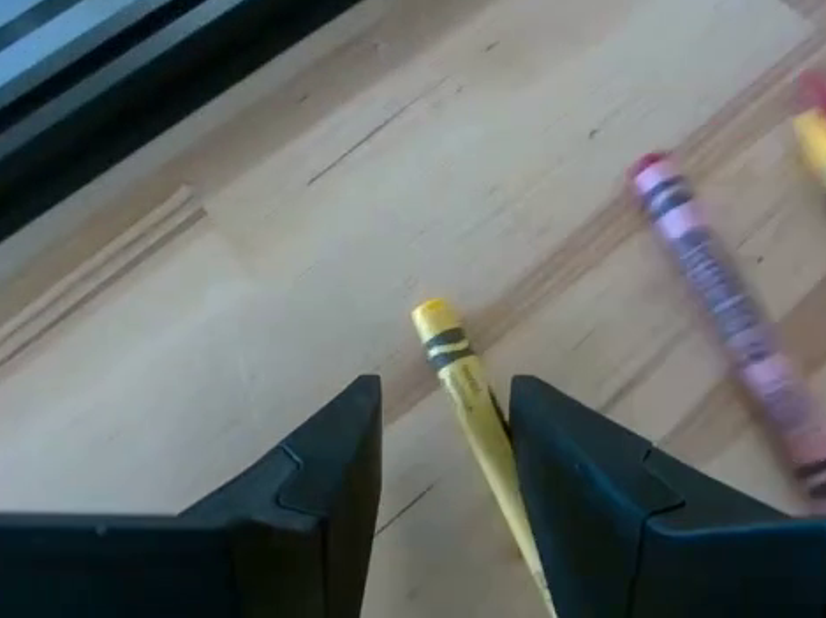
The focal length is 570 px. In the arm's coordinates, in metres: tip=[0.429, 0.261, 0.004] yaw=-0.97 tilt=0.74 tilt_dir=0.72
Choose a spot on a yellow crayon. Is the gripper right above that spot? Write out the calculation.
Yellow crayon: pixel (460, 388)
Going straight down, the gripper lands at: (455, 412)
Error right in the picture ≈ 0.001 m
Error up in the picture ≈ 0.005 m
Picture right, in the arm's axes = (cos(yaw), sin(yaw)) = (cos(-0.97), sin(-0.97)) = (0.565, -0.825)
Picture up, in the arm's axes = (-sin(yaw), cos(yaw)) = (0.825, 0.565)
Move = error right × picture right + error up × picture up = 0.001 × (0.565, -0.825) + 0.005 × (0.825, 0.565) = (0.005, 0.002) m
Goal = tip + move = (0.429, 0.261) + (0.005, 0.002) = (0.434, 0.263) m
Length of the move = √(0.005² + 0.002²) = 0.005 m
Lined up (within 0.02 m)? 0.005 < 0.02, so yes
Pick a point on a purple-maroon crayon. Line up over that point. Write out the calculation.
Purple-maroon crayon: pixel (724, 310)
Going straight down, the gripper lands at: (455, 412)
Error right in the picture ≈ 0.056 m
Error up in the picture ≈ 0.020 m
Picture right, in the arm's axes = (cos(yaw), sin(yaw)) = (cos(-0.97), sin(-0.97)) = (0.565, -0.825)
Picture up, in the arm's axes = (-sin(yaw), cos(yaw)) = (0.825, 0.565)
Move = error right × picture right + error up × picture up = 0.056 × (0.565, -0.825) + 0.020 × (0.825, 0.565) = (0.048, -0.035) m
Goal = tip + move = (0.429, 0.261) + (0.048, -0.035) = (0.477, 0.226) m
Length of the move = √(0.048² + (-0.035)²) = 0.059 m
Lined up before moving (within 0.02 m)? 0.059 ≥ 0.02, so no
